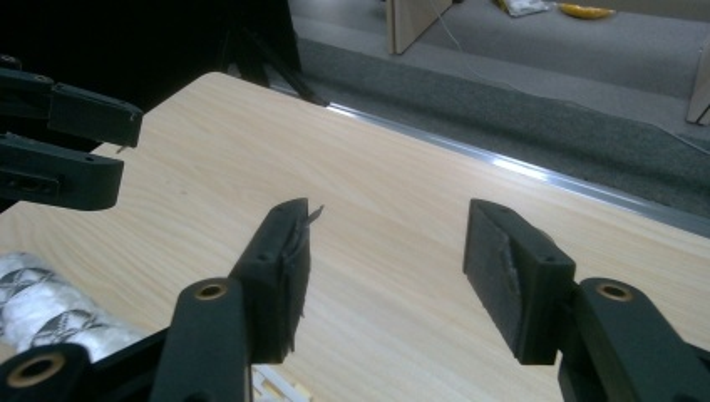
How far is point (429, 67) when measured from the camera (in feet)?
5.24

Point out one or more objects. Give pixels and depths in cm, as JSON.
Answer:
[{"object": "cloth", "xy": [51, 309], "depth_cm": 12.5}]

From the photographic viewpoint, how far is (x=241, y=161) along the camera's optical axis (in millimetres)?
453

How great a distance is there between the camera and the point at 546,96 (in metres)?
1.39

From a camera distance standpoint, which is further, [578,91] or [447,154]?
[578,91]

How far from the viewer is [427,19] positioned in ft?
5.73

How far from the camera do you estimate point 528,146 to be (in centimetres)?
124.7

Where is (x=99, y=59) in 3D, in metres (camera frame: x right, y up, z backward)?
(-0.707, 0.392, -1.003)

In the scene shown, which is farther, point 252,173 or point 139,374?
point 252,173

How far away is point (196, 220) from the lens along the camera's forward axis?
0.40m

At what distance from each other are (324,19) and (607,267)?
2.02 meters

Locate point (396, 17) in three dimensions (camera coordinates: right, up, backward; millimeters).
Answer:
(179, 787, -1558)

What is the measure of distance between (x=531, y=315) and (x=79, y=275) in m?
0.44

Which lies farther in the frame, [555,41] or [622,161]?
[555,41]

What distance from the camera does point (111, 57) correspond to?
1028mm

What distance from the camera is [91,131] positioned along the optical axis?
19.5 cm

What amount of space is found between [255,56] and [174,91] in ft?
1.25

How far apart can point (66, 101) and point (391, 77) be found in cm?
151.8
